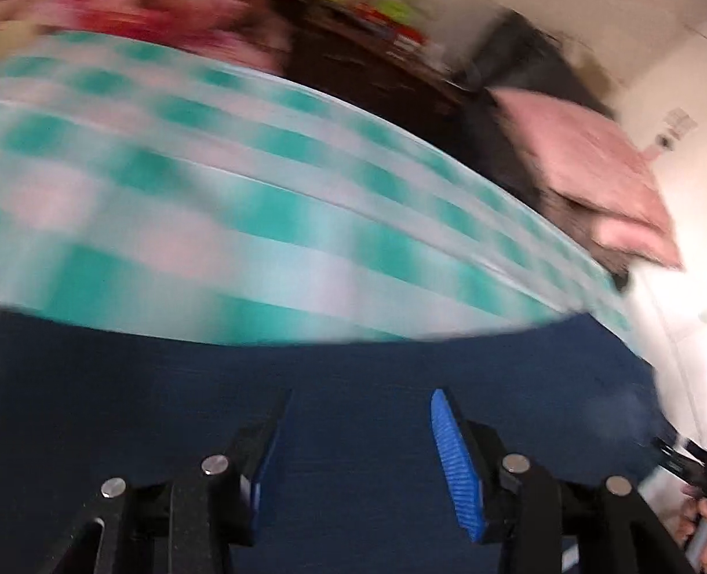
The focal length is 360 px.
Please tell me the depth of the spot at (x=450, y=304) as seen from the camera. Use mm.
roughly 326 millimeters
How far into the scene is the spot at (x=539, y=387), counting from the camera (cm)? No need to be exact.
roughly 31 centimeters
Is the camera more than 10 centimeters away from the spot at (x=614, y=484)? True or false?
false
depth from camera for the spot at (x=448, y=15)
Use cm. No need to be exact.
roughly 109 centimeters
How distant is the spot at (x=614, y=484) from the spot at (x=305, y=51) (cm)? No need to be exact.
roughly 108 centimeters
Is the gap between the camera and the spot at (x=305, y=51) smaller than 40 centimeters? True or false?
false
